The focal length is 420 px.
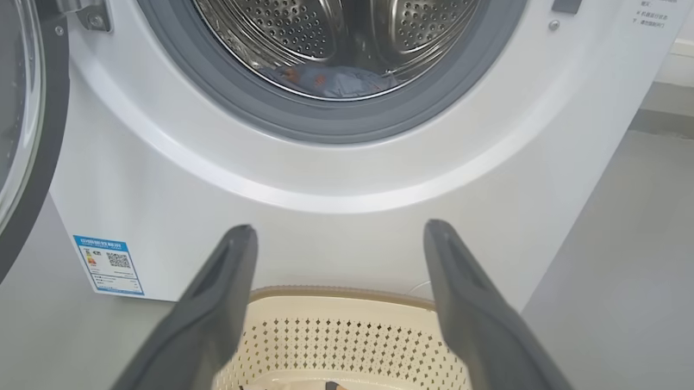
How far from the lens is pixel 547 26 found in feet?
1.089

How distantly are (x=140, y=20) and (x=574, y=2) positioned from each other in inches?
14.03

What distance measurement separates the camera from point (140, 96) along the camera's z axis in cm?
38.8

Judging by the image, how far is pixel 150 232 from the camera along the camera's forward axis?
47.8 centimetres

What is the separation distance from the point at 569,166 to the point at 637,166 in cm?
76.1

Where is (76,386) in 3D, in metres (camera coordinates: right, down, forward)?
(-0.311, 0.220, 0.497)

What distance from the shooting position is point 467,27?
35.9 centimetres

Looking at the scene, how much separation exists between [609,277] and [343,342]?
482 millimetres

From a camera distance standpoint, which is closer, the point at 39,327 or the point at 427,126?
the point at 427,126

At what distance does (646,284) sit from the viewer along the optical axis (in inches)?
27.54

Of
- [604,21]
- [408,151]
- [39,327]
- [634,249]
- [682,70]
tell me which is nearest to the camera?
[604,21]

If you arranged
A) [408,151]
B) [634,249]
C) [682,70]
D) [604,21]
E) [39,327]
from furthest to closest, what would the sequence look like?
[682,70] > [634,249] > [39,327] > [408,151] > [604,21]

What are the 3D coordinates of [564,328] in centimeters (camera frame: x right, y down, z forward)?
(31.4, 19.3, 62.2)

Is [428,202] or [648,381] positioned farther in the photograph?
[648,381]

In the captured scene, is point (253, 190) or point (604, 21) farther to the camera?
point (253, 190)

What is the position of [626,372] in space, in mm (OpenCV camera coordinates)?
(376, 240, 577)

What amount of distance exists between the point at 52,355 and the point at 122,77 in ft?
1.195

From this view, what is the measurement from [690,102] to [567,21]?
1.175m

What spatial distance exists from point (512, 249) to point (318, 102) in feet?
0.878

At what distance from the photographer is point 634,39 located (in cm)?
31.8

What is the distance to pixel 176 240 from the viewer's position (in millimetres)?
486

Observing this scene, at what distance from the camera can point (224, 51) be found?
1.437 ft

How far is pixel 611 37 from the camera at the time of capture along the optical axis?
31.8cm
